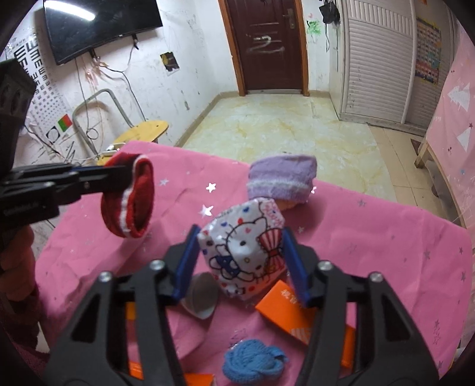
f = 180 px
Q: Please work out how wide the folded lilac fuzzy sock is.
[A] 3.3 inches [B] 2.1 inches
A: [B]
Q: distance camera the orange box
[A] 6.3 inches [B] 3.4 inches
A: [B]
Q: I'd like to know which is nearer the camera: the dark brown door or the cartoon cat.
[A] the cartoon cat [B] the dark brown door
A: [A]
